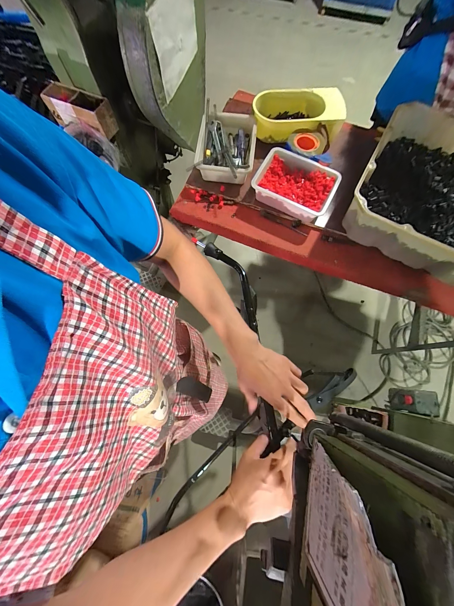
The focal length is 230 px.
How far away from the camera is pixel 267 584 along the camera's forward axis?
1127mm

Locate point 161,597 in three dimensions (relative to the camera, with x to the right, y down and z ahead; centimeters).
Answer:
(-7.2, 32.3, 24.8)

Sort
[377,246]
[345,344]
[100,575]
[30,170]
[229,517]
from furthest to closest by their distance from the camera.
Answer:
[345,344], [377,246], [229,517], [100,575], [30,170]

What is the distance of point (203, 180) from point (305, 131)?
36.5 centimetres

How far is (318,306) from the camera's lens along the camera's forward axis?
4.888 ft

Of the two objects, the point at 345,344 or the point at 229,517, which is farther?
the point at 345,344

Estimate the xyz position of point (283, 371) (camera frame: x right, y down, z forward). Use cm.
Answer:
(9.4, 11.3, 37.3)

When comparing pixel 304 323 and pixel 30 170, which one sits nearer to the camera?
pixel 30 170

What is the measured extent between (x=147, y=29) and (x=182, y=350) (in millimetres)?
837

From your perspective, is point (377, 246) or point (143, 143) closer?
point (377, 246)

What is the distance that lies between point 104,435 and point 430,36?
4.140 ft

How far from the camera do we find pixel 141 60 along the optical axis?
0.63 metres

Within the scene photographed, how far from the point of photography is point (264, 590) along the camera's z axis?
3.676ft

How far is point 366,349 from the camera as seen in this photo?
4.489 feet

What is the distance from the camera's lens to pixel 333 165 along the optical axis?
0.73 m

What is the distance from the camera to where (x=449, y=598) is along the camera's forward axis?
71mm

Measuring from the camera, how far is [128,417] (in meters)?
0.24

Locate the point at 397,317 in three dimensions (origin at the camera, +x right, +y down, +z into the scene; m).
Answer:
(1.079, 0.093, 1.429)

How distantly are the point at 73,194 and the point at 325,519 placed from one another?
0.30m

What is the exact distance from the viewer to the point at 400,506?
3.72 inches

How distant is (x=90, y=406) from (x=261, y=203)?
71.5cm

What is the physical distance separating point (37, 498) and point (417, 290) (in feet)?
2.83

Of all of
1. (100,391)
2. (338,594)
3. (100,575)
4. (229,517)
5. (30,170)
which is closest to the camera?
(338,594)
